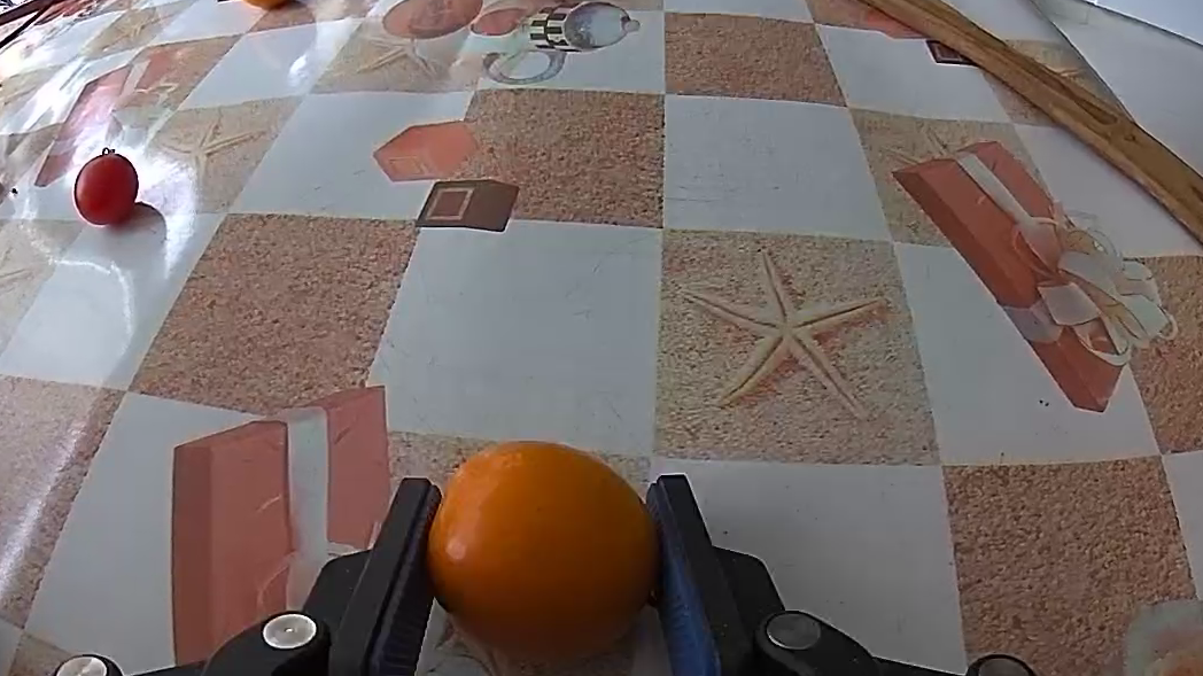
> Suppose someone insists the small red fruit @ (107, 186) is not farther from the camera than the orange @ (540, 537). Are they wrong or right?
wrong
> Tracing a straight line with your finger from the small red fruit @ (107, 186) toward the long wooden strip, do you move right or left?
right
> Suppose the frame were flipped horizontally; would the long wooden strip then be rightward of the orange @ (540, 537)?
no
> The arm sets a ruler down so it separates the small red fruit @ (107, 186) from the orange @ (540, 537). Which side of the ruler is the small red fruit @ (107, 186) on in the image, left or right?
left
